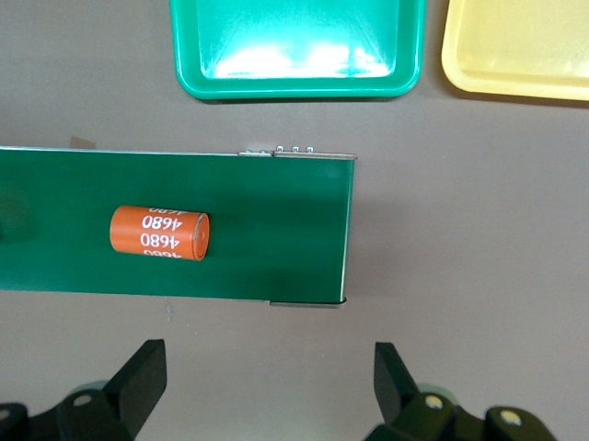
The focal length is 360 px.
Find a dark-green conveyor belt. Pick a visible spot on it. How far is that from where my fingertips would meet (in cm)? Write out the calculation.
Where the fingertips would meet: pixel (273, 351), depth: about 16.4 cm
Dark-green conveyor belt: pixel (259, 184), depth: about 34.5 cm
Forward = object depth - fingertip depth = 34.5 - 16.4 = 18.1 cm
Right of the fingertips: about -2.6 cm
Down from the fingertips: about -9.6 cm
Straight-line distance = sqrt(forward^2 + right^2 + down^2) = sqrt(18.1^2 + (-2.6)^2 + (-9.6)^2) = 20.7 cm
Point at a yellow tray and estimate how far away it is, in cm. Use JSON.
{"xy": [514, 46], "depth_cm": 37.2}
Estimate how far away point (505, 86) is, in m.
0.363
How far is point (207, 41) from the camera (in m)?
0.377
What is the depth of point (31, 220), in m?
0.355
